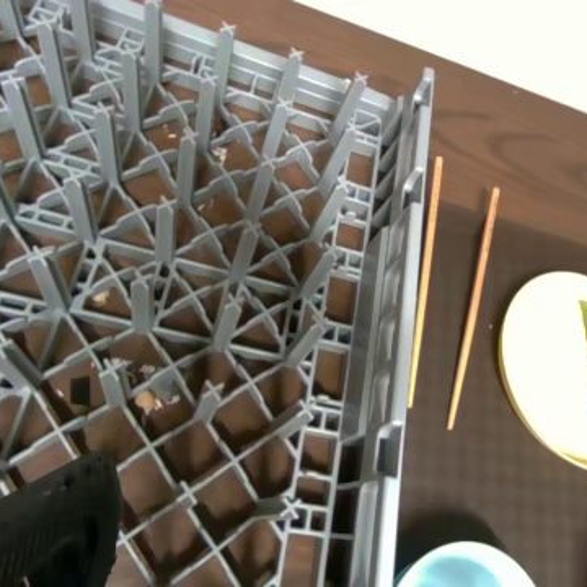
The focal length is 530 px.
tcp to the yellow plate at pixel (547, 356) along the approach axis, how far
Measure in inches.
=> around 13.4 inches
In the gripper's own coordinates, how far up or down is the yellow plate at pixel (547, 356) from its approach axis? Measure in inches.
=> 7.5 inches down
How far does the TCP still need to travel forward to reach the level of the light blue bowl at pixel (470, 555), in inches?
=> around 6.7 inches
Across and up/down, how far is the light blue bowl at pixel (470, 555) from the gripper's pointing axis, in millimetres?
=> 69 millimetres to the right, 241 millimetres down
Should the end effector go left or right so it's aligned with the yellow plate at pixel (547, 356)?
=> right
